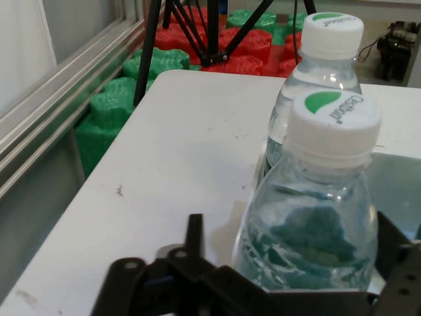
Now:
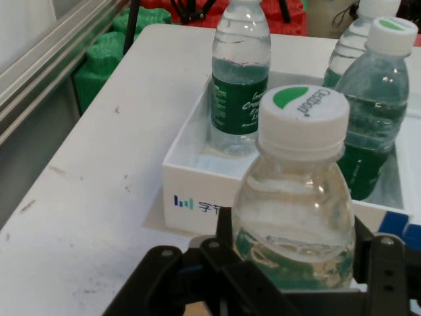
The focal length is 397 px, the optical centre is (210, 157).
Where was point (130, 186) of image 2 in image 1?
out of view
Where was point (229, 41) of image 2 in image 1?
hidden
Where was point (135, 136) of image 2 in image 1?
[144, 233]
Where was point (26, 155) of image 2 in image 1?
[15, 225]
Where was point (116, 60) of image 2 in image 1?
[125, 113]
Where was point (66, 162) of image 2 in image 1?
[42, 281]
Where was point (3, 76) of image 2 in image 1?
out of view
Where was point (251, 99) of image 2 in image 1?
hidden
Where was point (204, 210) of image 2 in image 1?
out of view
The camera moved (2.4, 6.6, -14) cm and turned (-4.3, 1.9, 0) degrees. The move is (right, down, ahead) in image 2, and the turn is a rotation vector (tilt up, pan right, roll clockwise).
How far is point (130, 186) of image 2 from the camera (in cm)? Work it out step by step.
Match in image 1: out of view, so can't triangulate
Estimated depth ≈ 42.5 cm
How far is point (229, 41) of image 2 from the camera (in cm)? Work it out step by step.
Match in image 1: hidden, so can't triangulate
Estimated depth ≈ 36.6 cm
